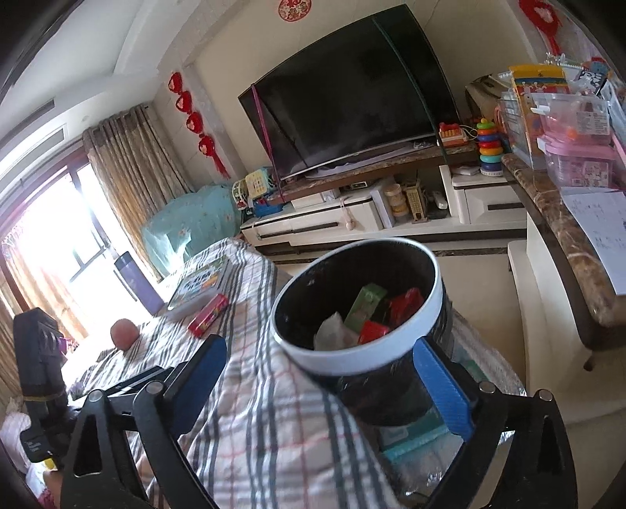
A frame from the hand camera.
Depth-wise, the green carton at (366, 303) or the book at (199, 286): which comes first?
=> The green carton.
the orange-pink ball at (124, 333) further than 100cm from cam
Write 1 for yes and 0 for no.
=> 0
Which object has the greater depth, the purple flask at (139, 286) or the crumpled tissue at (328, 333)?
=> The purple flask.
Estimate the distance from the camera to the red snack pack at (207, 315). Round it.
=> 38cm.
Is pixel (402, 210) nearer to the point the photo was taken from than the round bin at (352, 358)? Write 1 for yes and 0 for no.
=> 0
need distance the crumpled tissue at (328, 333) to the round bin at (352, 358)
Round it.
=> 10cm.
how far away is pixel (202, 360) from the camera in this shot
Round it.
=> 9cm.
